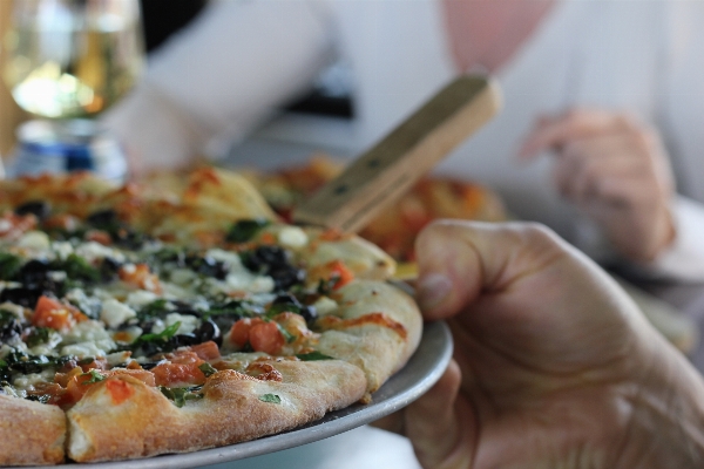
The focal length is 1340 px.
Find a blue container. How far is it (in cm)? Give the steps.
Position in the image: (67, 150)
Endpoints: (17, 145), (123, 154)
Span in pixels = √((123 - 17)² + (154 - 145)²) = 106 px
True span ≈ 7.0 cm
Depth = focal length × true span / span in pixels = 1340 × 7.0 / 106 = 88.5 cm
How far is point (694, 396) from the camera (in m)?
0.67
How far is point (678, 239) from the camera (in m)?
1.07
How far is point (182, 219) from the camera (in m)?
0.70
